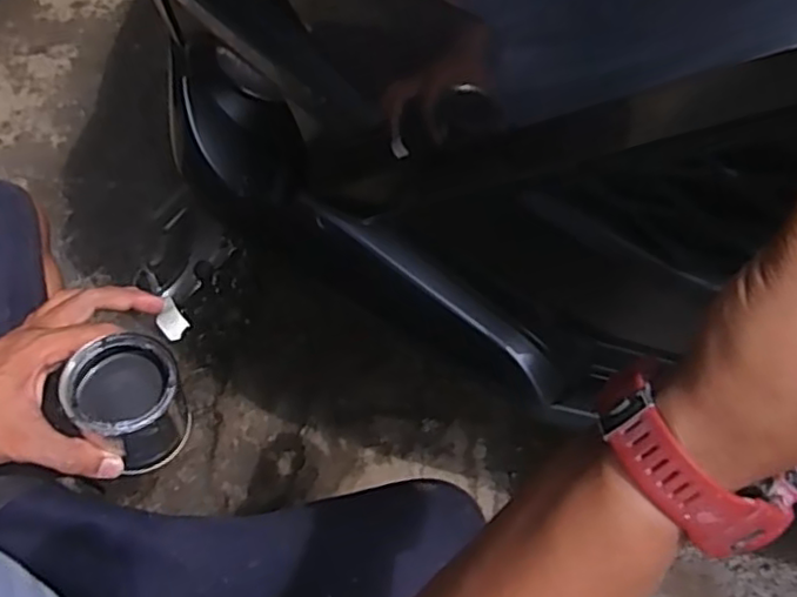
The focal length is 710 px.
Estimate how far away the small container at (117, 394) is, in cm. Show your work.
Edges: (41, 410), (190, 411)
True span: about 10.3 cm
Span in pixels = sqrt((190 - 41)^2 + (411 - 410)^2) = 149 px
Depth = focal length * true span / span in pixels = 710 * 10.3 / 149 = 49.1 cm
